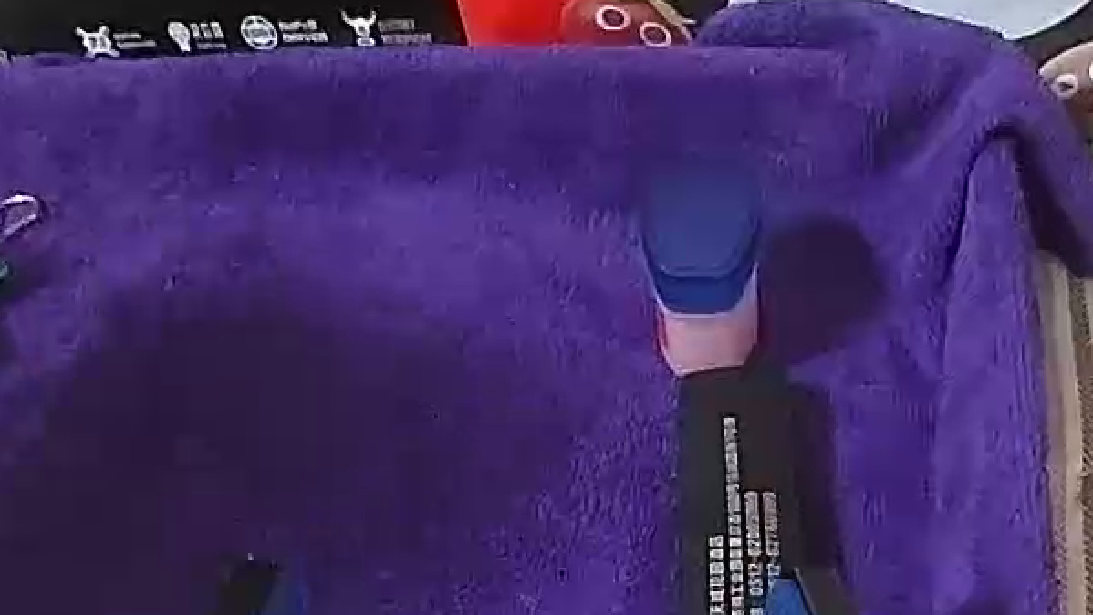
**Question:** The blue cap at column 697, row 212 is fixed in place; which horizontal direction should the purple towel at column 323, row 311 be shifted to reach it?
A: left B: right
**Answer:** B: right

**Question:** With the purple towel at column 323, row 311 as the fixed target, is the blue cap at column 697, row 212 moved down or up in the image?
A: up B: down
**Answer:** B: down

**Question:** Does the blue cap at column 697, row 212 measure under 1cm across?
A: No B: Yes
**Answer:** A: No

